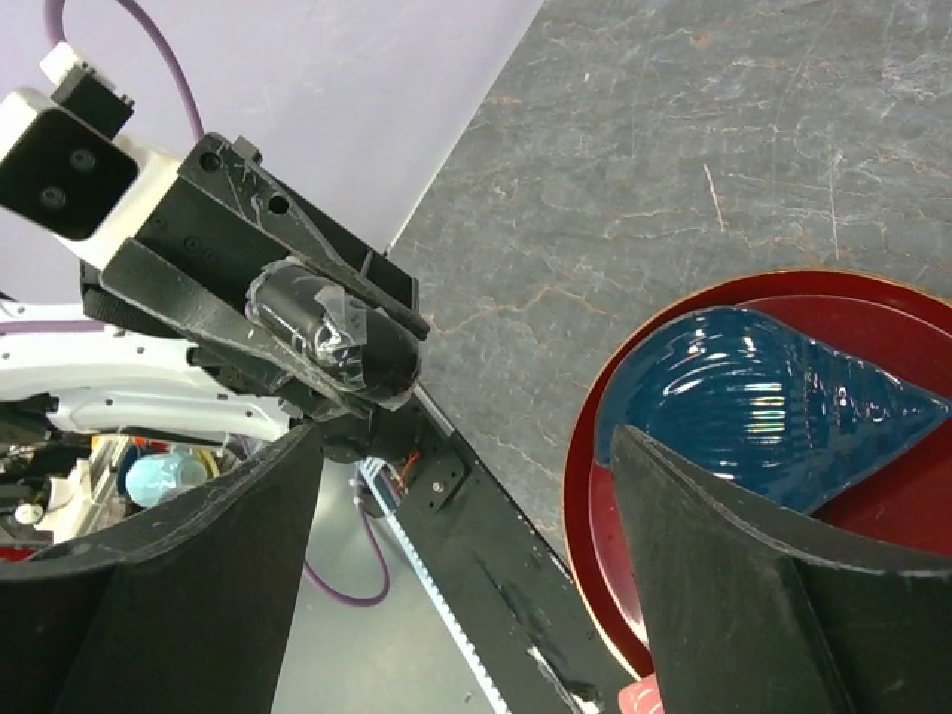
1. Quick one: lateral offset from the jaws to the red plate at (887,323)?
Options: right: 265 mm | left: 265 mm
right: 265 mm
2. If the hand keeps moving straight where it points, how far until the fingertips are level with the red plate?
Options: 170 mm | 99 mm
170 mm
